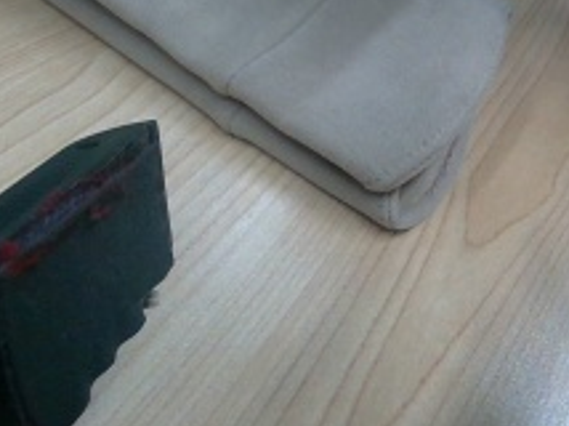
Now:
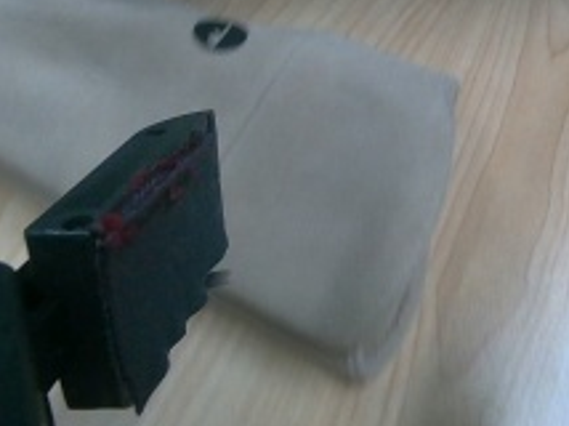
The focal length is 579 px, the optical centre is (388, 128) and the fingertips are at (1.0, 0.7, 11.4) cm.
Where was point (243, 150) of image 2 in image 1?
[316, 23]
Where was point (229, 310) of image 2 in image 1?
[280, 155]
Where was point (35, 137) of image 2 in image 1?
out of view
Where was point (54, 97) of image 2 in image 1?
out of view
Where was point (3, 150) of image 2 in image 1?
out of view
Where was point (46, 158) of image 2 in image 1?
[145, 5]
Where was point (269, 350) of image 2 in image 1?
[312, 196]
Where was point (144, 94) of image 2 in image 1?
out of view
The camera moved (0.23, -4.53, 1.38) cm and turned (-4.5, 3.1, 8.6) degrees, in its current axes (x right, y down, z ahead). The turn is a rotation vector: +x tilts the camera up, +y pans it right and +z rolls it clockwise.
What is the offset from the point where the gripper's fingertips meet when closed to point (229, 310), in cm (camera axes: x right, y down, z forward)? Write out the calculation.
Same point in image 1: (280, 155)
Lens distortion: small
With the camera's turn undone = (280, 155) rotated by (4.5, -3.1, -8.6) degrees = (249, 128)
Parallax in y = 128 - 310 = -182 px
Pixels from centre = 128 - 128 = 0 px
Depth = (focal length * move down - pixels from centre * move ahead) / parallax = (579 * (-4.53) - 0 * 1.38) / (-182) = (-2622.87 - 0) / (-182) = -2622.87 / (-182) = 14.4 cm
Right of the camera = (x - centre x) * depth / focal length = (229 - 388) * 14.4 / 579 = -4.0 cm
Down from the camera = (y - centre y) * depth / focal length = (310 - 128) * 14.4 / 579 = 4.5 cm
From the fingertips = (right, down, depth) - fingertips = (-4.0, 4.5, 14.4) - (1.0, 0.7, 11.4) = (-5.0, 3.8, 3.0) cm
Is that point where the fingertips would close? no
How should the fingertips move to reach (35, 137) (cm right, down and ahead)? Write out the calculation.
Same point in image 1: out of view, so can't triangulate
Estimated depth ~ 14.7 cm
Right of the camera = (x - centre x) * depth / focal length = (35 - 388) * 14.7 / 579 = -9.0 cm
Down from the camera = (y - centre y) * depth / focal length = (137 - 128) * 14.7 / 579 = 0.2 cm
From the fingertips = (right, down, depth) - fingertips = (-9.0, 0.2, 14.7) - (1.0, 0.7, 11.4) = (-10.0, -0.5, 3.3) cm
Is that point where the fingertips would close? no
